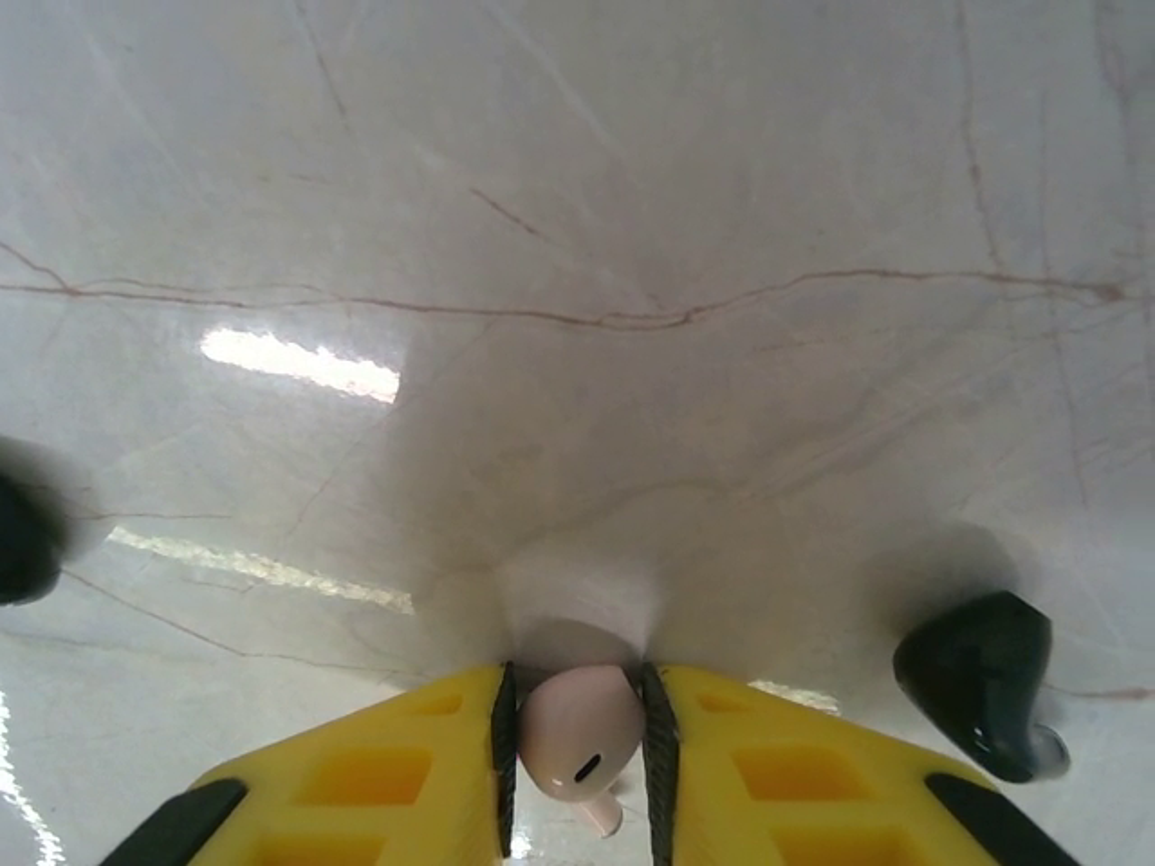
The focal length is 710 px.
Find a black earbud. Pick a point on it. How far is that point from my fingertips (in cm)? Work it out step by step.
Where the fingertips would meet: at (580, 702), depth ≈ 9.3 cm
Black earbud: at (975, 677), depth ≈ 7.4 cm
Ahead = object depth - fingertip depth = 7.4 - 9.3 = -1.9 cm
Right of the fingertips ≈ 4.1 cm
Down from the fingertips ≈ -1.0 cm
Distance = √(ahead² + right² + down²) = √((-1.9)² + 4.1² + (-1.0)²) = 4.6 cm
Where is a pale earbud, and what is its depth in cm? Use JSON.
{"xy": [582, 731], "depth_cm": 8.4}
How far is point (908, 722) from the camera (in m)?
0.09
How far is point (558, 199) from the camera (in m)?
0.06
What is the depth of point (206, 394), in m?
0.07
